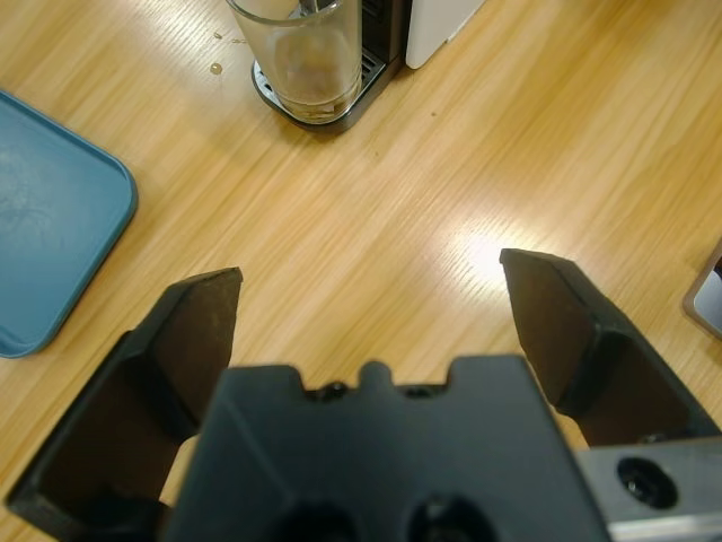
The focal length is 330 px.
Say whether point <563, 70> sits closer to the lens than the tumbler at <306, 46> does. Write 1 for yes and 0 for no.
0
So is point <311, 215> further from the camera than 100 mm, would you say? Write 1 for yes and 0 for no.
1
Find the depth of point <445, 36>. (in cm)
The depth is 26.2 cm.
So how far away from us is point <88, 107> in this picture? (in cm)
26.7 cm from the camera.
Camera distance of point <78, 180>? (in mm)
It's about 259 mm away.
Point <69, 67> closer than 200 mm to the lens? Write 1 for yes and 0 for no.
0
